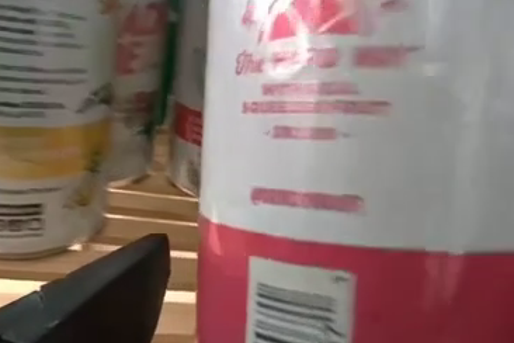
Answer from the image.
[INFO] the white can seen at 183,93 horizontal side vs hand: Left
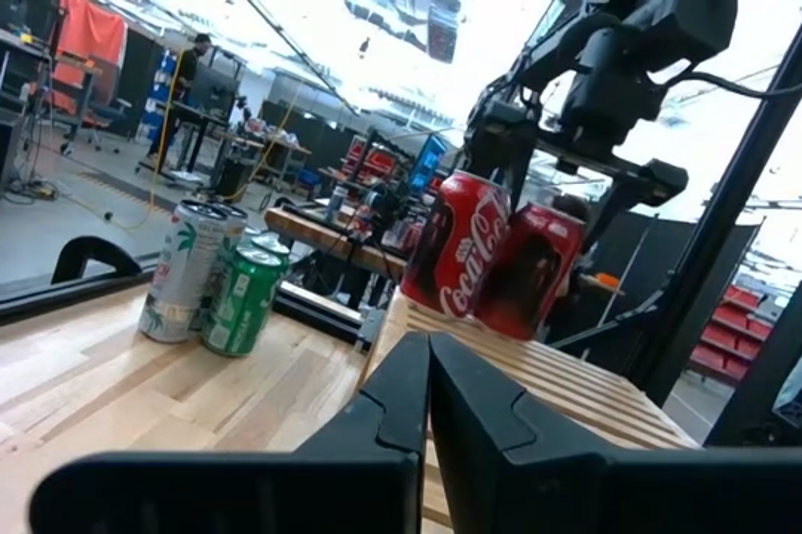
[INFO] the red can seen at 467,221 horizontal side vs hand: Right
